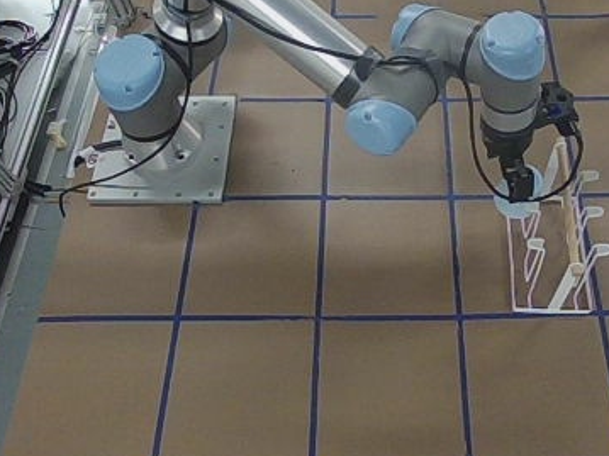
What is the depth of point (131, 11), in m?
1.391
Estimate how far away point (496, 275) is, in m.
1.095
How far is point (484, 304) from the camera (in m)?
1.066
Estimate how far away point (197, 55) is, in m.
1.097
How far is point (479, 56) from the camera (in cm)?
76.4
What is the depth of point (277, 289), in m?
1.087
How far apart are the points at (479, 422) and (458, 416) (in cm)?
3.3
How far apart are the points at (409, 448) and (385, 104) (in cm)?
53.5
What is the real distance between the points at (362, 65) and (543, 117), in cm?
28.2
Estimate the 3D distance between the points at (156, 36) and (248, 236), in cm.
37.4
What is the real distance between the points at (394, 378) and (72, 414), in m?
0.508
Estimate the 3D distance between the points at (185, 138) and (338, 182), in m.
0.294
